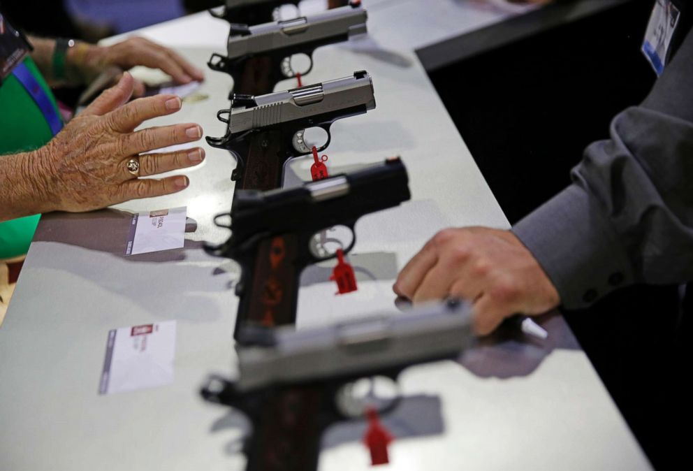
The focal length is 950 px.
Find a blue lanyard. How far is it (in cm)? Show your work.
Pixel: (38, 96)
Opposite edges: (17, 65), (60, 129)
Size in the image = √((60 - 17)² + (129 - 65)²) = 77 px
Real size ≈ 9.7 cm
Depth = focal length × real size / size in the image = 950 × 9.7 / 77 = 119.7 cm
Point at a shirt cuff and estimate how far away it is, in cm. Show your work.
Pixel: (576, 248)
Opposite edges: (544, 203), (607, 293)
Size in the image = √((607 - 544)² + (293 - 203)²) = 110 px
Real size ≈ 9.3 cm
Depth = focal length × real size / size in the image = 950 × 9.3 / 110 = 80.3 cm
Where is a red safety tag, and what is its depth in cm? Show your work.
Pixel: (376, 439)
Opposite edges: (371, 407), (381, 464)
Size in the image = √((381 - 371)² + (464 - 407)²) = 58 px
Real size ≈ 4.4 cm
Depth = focal length × real size / size in the image = 950 × 4.4 / 58 = 72.1 cm
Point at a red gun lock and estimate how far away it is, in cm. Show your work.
Pixel: (344, 274)
Opposite edges: (338, 249), (347, 292)
Size in the image = √((347 - 338)² + (292 - 249)²) = 44 px
Real size ≈ 4.0 cm
Depth = focal length × real size / size in the image = 950 × 4.0 / 44 = 86.4 cm
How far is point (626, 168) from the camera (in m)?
0.801
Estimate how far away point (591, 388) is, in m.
0.766
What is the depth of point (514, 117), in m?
1.454
